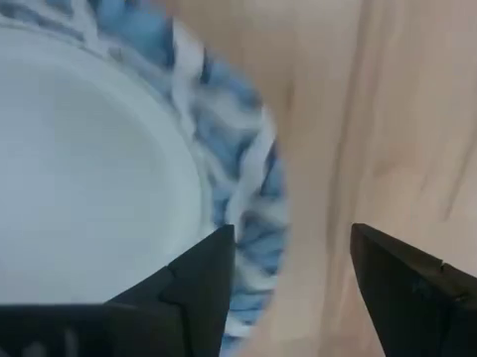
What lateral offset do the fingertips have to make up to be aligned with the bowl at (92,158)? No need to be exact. Around 8 cm to the left.
